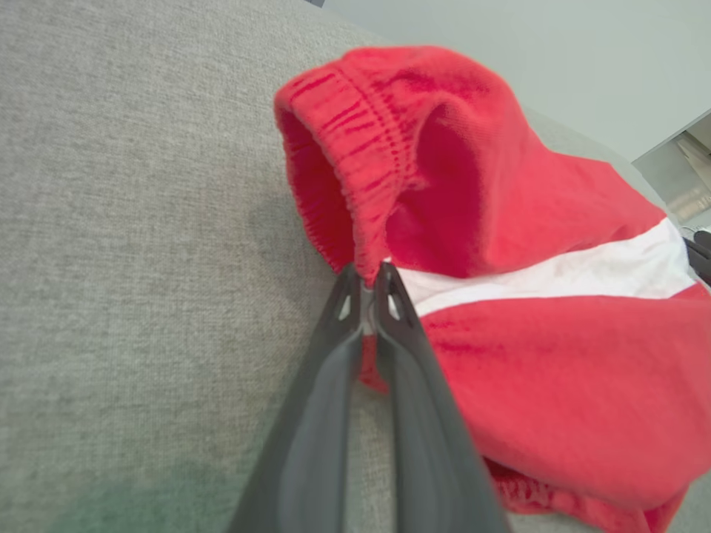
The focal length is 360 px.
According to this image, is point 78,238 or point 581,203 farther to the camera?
point 581,203

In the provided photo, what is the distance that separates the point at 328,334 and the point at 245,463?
4.6 cm

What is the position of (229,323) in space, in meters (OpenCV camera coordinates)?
(-0.037, 0.017, 0.107)

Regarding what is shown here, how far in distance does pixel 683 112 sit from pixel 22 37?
1.219 metres

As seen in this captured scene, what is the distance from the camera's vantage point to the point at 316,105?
0.255ft

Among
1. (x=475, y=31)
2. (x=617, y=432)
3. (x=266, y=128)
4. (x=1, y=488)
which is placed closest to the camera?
(x=1, y=488)

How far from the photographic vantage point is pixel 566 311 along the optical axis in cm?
13.4

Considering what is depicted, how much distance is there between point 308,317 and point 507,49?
0.717 metres

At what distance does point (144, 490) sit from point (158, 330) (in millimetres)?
37

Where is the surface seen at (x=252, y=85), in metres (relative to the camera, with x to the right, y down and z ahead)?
(-0.046, -0.083, 0.161)

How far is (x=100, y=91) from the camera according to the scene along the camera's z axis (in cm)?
12.1

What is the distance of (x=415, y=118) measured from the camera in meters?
0.086

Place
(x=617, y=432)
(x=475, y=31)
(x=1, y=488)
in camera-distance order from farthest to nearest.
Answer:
(x=475, y=31)
(x=617, y=432)
(x=1, y=488)

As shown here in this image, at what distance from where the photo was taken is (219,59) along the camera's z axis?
160 millimetres

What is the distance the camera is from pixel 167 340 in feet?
0.319

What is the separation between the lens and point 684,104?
820 millimetres

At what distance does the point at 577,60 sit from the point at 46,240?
86.9cm

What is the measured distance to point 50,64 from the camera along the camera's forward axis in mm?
117

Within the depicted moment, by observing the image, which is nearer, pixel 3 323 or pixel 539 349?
pixel 3 323

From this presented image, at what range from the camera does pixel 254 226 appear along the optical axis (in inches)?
4.96

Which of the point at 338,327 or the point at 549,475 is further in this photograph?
the point at 549,475

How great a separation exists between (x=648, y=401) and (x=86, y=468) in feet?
0.575

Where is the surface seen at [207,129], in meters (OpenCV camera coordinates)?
(-0.057, -0.053, 0.136)
